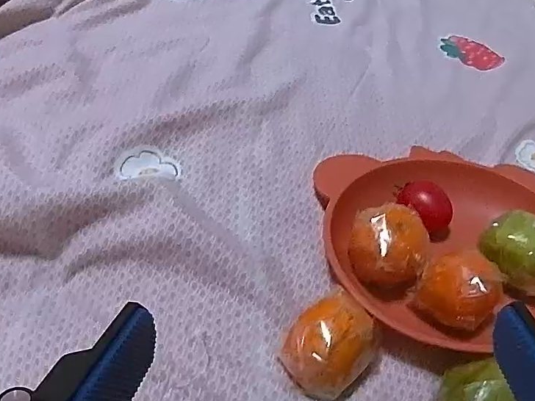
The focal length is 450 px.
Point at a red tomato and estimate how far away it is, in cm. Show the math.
Pixel: (425, 196)
Edge pixels: (408, 182), (448, 224)
Apparent size = sqrt((448 - 408)**2 + (224 - 182)**2) = 58 px
Actual size ~ 3.3 cm
Distance from the camera = focal length * actual size / apparent size = 450 * 3.3 / 58 = 25.6 cm
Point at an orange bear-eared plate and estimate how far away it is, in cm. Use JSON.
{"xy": [348, 183], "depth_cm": 24.9}
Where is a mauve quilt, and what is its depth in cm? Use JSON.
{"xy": [95, 113], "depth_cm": 23.4}
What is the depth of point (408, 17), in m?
0.42
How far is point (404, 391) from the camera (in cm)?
19.2
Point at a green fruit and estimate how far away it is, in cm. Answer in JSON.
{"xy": [519, 242], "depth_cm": 21.7}
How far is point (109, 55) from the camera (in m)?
0.28
